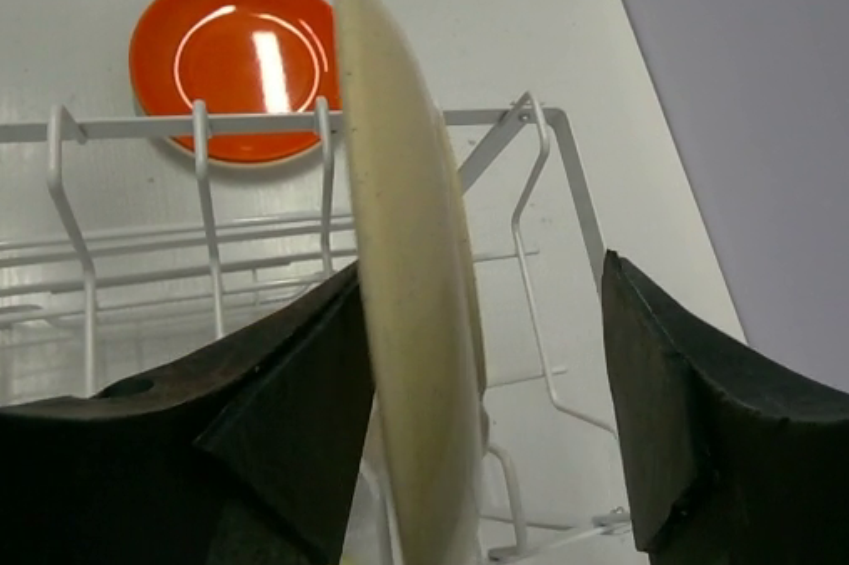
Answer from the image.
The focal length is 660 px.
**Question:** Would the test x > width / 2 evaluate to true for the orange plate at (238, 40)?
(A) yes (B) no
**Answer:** B

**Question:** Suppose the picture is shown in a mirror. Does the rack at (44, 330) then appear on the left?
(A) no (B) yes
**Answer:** A

